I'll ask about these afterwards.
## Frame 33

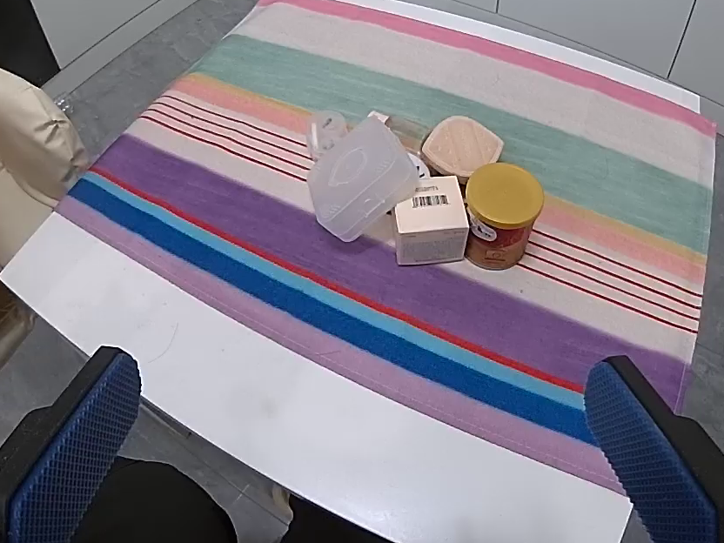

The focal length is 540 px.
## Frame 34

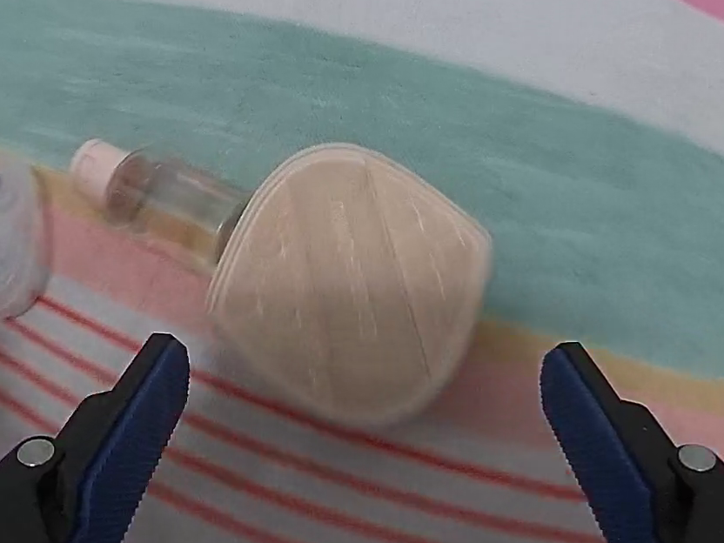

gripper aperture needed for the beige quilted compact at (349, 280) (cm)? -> 6.3
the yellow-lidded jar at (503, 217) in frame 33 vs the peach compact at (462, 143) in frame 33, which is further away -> peach compact
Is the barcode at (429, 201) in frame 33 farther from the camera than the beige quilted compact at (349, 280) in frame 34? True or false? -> True.
